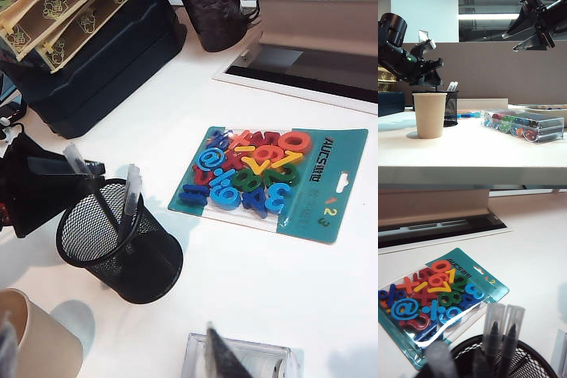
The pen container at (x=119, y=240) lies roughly 227 mm from the fingertips.
